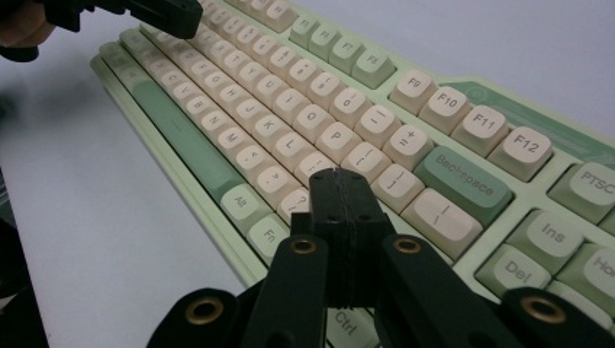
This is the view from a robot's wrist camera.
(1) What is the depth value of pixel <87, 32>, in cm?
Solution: Somewhere near 32.4 centimeters.
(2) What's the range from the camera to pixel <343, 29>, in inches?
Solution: About 7.7 inches from the camera.
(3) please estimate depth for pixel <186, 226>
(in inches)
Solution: About 7.1 inches.
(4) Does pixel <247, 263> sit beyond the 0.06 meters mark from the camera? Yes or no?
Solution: Yes
